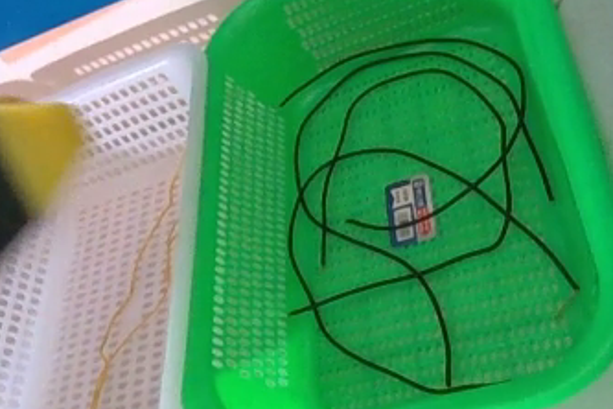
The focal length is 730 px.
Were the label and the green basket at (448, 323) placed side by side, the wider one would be the green basket.
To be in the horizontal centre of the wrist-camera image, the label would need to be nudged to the left.
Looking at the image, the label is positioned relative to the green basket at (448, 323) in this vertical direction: up.
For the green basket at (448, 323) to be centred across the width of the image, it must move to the left.
